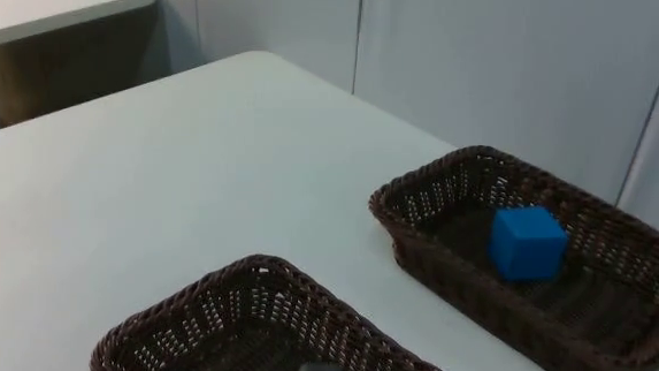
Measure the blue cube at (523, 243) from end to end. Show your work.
Real span ~ 6.9 cm
Edges: (490, 243), (566, 243)
Apparent span = 566 - 490 = 76 px
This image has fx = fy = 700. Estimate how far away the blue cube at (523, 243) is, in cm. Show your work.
Depth = focal length * real span / apparent span = 700 * 6.9 / 76 = 63.6 cm
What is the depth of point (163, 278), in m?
0.690
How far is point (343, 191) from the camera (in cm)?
81.7
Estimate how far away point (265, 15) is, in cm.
109.4
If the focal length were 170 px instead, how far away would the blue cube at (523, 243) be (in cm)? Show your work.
Depth = focal length * real span / apparent span = 170 * 6.9 / 76 = 15.4 cm
